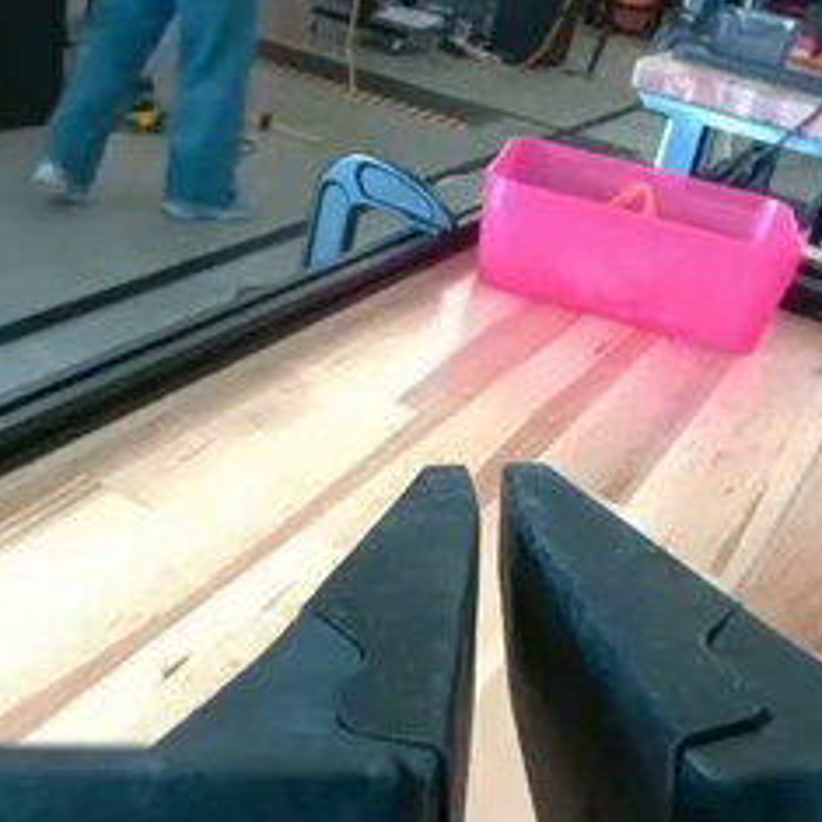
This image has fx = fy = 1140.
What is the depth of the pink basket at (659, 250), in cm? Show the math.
Physical size ≈ 17.7 cm
Opposite edges: (483, 206), (788, 284)
Size in the image = √((788 - 483)² + (284 - 206)²) = 315 px
Depth = focal length · physical size / size in the image = 1140 · 17.7 / 315 = 64.1 cm
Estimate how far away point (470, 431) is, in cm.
50.2
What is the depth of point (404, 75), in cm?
504.7
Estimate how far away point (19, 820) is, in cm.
3.5
